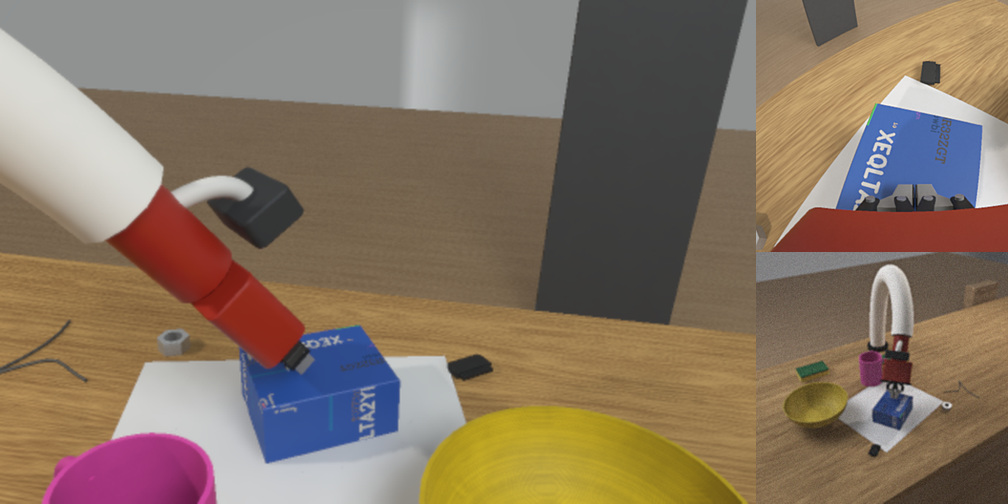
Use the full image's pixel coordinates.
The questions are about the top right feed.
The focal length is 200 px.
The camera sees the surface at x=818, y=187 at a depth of 0.178 m.
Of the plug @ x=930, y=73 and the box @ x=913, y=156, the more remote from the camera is the plug.
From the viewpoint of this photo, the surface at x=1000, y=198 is 0.150 m away.
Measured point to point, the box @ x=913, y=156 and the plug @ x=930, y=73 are 0.136 m apart.
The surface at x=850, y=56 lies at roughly 0.276 m from the camera.
